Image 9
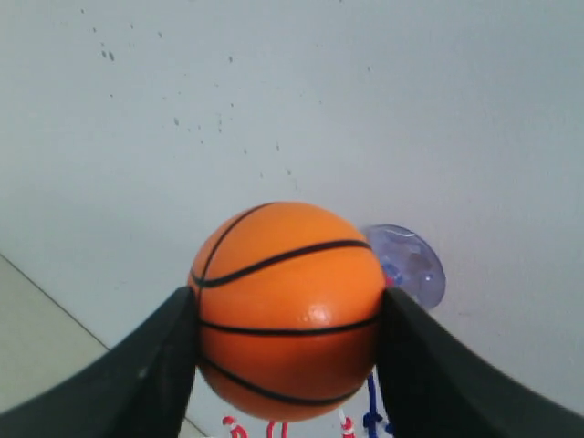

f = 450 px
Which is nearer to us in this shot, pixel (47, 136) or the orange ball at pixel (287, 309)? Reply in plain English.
the orange ball at pixel (287, 309)

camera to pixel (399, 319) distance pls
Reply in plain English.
Pixel (399, 319) sits about 3.9 inches away.

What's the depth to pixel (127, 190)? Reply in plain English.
Approximately 13.3 inches.

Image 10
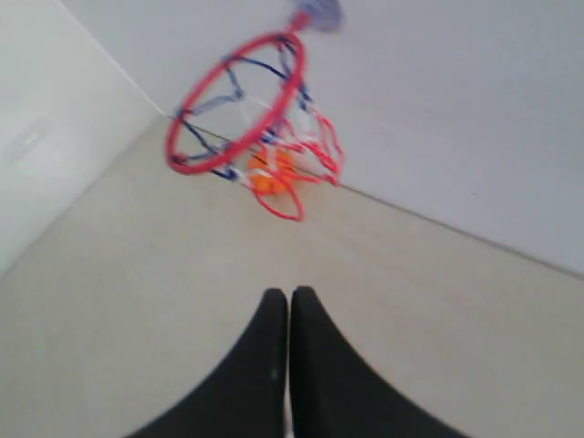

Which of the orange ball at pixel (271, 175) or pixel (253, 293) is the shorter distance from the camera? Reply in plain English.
I'd say pixel (253, 293).

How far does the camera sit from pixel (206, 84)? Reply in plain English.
20.4 inches from the camera.

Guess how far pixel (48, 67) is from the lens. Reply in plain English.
Estimated at 29.4 inches.

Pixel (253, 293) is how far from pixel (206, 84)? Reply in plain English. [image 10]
About 9.5 inches apart.

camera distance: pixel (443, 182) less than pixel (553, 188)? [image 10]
No.

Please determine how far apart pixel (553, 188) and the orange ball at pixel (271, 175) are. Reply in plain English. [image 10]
Approximately 14.0 inches.

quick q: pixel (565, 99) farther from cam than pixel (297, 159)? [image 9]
No.

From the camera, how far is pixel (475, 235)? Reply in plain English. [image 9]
Around 6.5 inches.

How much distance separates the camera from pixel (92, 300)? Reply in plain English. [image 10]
25.2 inches, roughly.

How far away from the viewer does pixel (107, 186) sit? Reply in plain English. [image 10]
Close to 35.3 inches.

